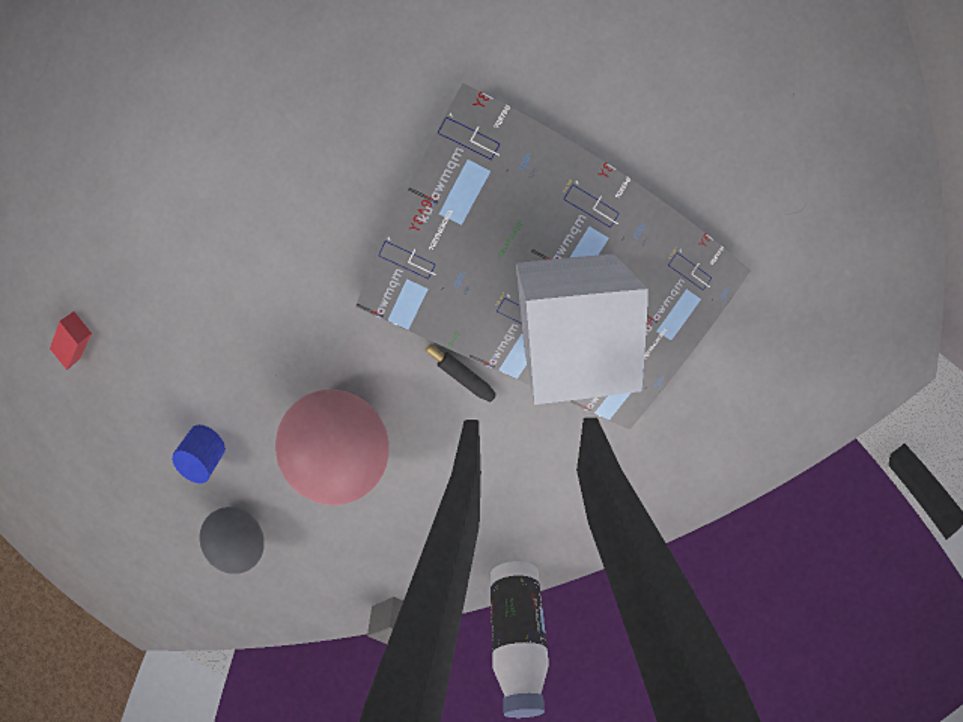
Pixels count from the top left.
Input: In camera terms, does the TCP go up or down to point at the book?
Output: Up.
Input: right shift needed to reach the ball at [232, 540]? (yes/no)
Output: No.
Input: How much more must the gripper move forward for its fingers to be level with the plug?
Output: 10.7 centimetres.
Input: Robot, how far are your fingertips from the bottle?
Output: 24.1 centimetres.
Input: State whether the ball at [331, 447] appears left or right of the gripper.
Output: Left.
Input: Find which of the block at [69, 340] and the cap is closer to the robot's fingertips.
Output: The cap.
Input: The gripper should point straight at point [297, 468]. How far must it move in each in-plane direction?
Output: 11.1 centimetres to the left, 6.1 centimetres down.
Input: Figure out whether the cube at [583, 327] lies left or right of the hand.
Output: Right.
